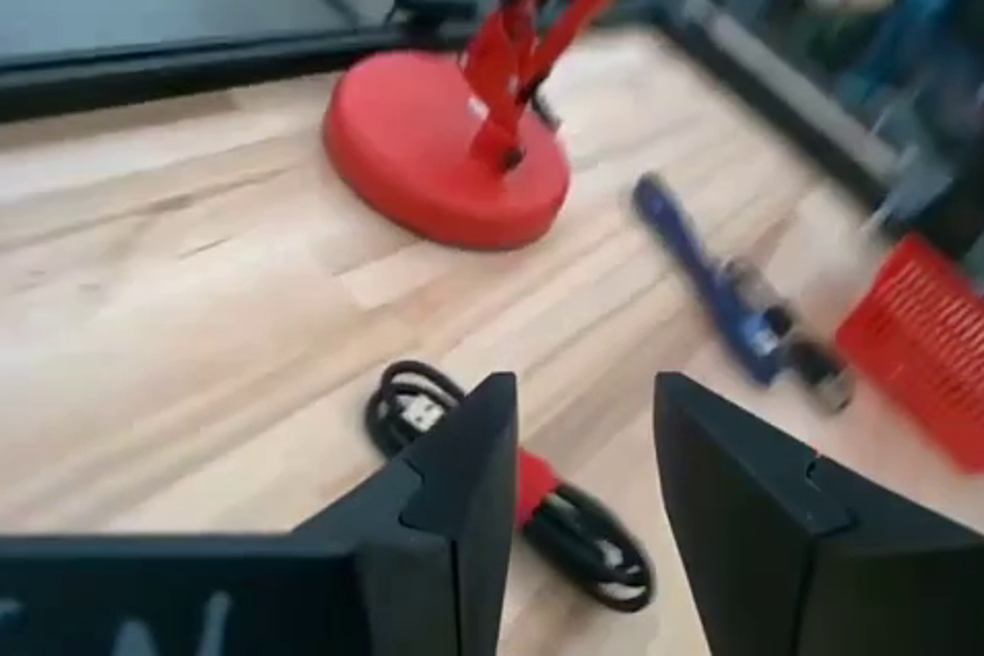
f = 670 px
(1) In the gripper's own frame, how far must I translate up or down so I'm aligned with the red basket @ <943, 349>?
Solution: 124 mm down
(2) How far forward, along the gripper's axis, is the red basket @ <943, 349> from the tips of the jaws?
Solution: 290 mm
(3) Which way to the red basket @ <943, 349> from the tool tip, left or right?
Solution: right
